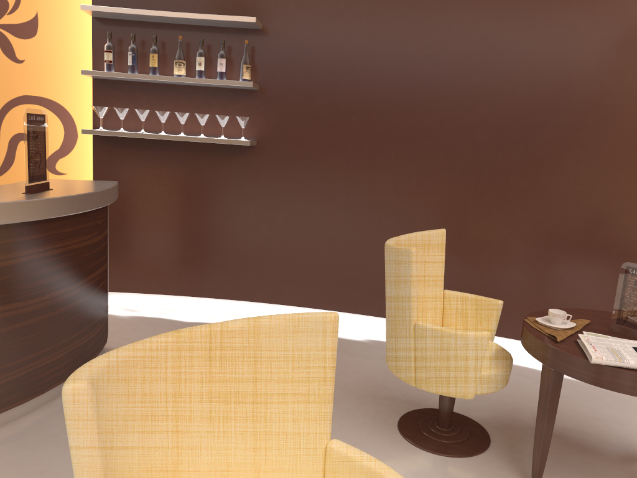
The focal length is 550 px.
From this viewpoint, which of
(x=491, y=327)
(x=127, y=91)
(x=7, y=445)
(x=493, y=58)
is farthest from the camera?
(x=127, y=91)

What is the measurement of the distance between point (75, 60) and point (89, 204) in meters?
2.54

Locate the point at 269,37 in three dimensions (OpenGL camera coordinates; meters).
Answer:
(-0.37, 1.52, -4.17)

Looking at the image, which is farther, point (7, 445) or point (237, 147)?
point (237, 147)

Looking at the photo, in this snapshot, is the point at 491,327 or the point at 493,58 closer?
the point at 491,327

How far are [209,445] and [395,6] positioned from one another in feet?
11.4

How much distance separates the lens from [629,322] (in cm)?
252

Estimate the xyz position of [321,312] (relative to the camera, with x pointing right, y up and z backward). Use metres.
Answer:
(0.01, -0.20, -1.48)

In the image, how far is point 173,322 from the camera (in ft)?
13.9

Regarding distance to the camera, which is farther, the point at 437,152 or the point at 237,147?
the point at 237,147

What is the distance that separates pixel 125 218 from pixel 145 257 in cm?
35

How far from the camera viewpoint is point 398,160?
4.15 meters

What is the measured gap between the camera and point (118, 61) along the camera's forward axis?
4.22 m

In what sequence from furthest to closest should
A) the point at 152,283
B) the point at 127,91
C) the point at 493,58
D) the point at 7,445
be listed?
the point at 152,283, the point at 127,91, the point at 493,58, the point at 7,445

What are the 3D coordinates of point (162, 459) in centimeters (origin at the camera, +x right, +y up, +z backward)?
(-37, -52, -131)

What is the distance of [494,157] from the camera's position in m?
3.95

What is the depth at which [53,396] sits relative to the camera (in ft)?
9.65

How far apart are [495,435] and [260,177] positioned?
252cm

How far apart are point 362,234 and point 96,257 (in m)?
1.97

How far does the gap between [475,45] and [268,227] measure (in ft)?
6.70

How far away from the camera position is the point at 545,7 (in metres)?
3.70

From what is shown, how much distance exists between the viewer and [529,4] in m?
3.73

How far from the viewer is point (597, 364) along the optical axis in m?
2.16
